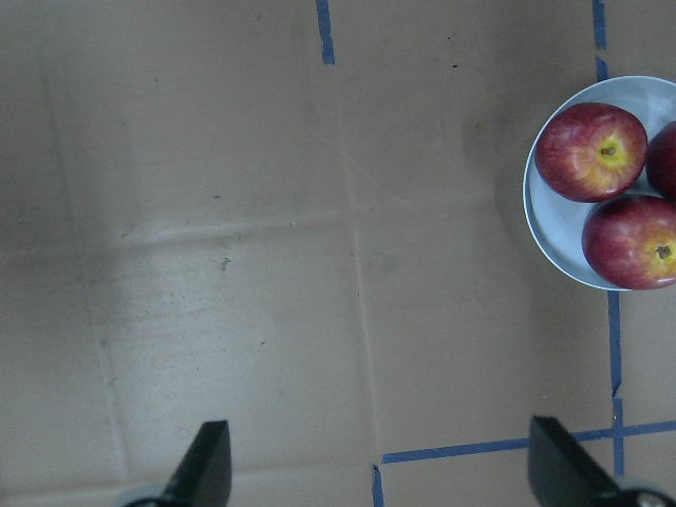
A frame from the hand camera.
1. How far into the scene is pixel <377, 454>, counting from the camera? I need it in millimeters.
472 millimetres.
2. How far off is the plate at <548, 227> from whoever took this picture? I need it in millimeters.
439 millimetres.
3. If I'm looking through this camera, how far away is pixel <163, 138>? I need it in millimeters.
434 millimetres.
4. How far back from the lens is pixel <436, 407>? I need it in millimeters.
466 millimetres.
